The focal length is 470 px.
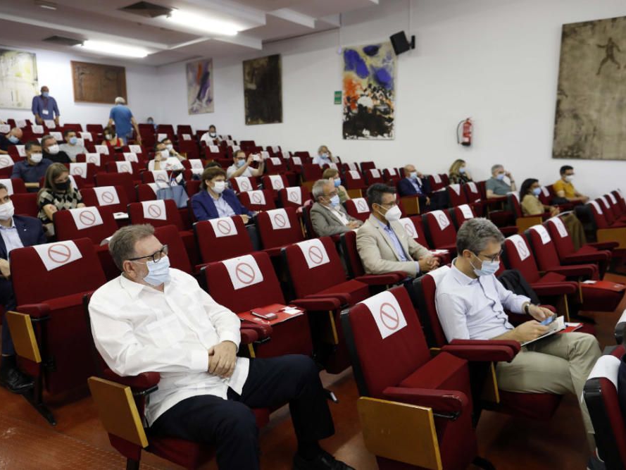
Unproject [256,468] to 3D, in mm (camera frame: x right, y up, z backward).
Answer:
(-191, -793, -1583)

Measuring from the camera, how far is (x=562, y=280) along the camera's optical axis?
10.2 feet

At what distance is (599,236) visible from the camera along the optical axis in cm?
509

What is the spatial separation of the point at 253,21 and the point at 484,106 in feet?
15.1

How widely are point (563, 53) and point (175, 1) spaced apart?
6344 mm

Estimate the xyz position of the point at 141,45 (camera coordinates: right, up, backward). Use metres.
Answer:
(-4.20, 4.64, -11.39)

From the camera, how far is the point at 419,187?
7.58m

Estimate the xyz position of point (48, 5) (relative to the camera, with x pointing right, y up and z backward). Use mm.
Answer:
(-4727, 4097, -8256)

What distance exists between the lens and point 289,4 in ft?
27.3

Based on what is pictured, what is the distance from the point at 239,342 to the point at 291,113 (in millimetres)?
10355

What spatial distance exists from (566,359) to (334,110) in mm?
9415

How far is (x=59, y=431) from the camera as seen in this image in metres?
2.20

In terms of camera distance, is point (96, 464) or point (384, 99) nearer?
point (96, 464)

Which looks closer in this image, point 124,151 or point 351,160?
point 124,151

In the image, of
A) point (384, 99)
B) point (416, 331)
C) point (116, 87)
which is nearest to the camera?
point (416, 331)

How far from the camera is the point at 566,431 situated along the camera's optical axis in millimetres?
2240

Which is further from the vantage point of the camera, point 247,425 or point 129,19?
point 129,19

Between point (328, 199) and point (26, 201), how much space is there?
2610 millimetres

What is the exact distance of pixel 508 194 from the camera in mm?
6159

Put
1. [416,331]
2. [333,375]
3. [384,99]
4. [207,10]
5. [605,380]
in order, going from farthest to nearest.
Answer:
[384,99]
[207,10]
[333,375]
[416,331]
[605,380]

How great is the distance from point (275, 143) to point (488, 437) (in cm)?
1065

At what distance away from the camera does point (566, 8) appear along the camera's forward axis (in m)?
7.51

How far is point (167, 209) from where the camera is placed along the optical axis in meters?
3.97
